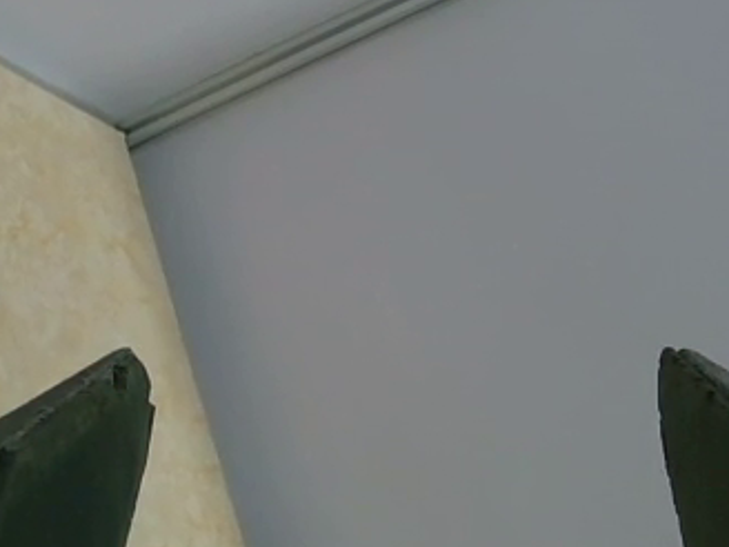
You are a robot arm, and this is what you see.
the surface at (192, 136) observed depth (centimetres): 100.7
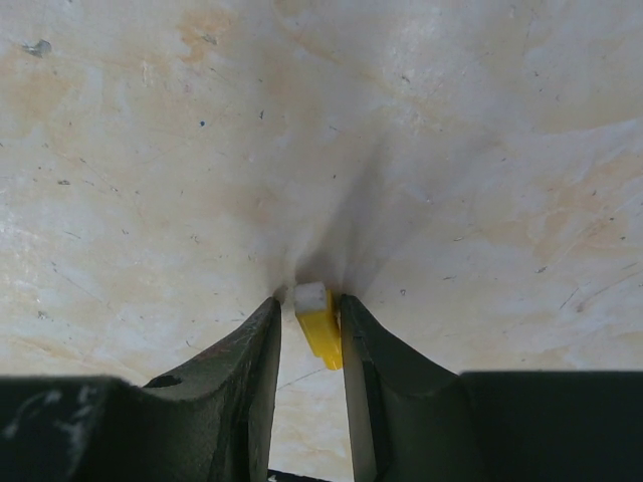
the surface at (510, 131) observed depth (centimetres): 11.0
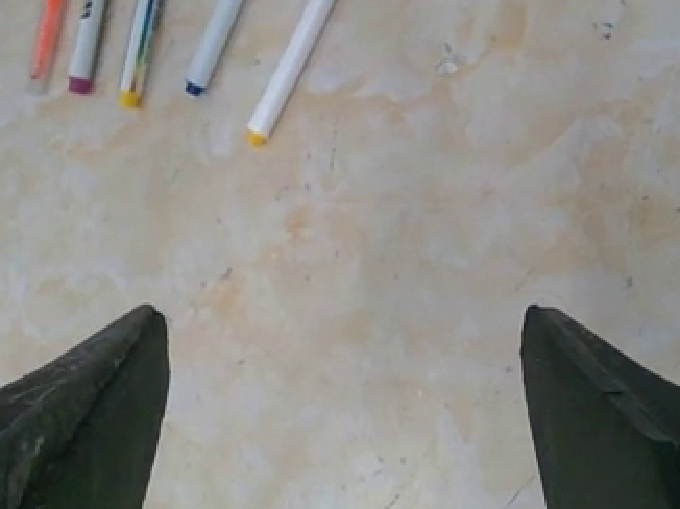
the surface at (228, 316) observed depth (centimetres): 34.8
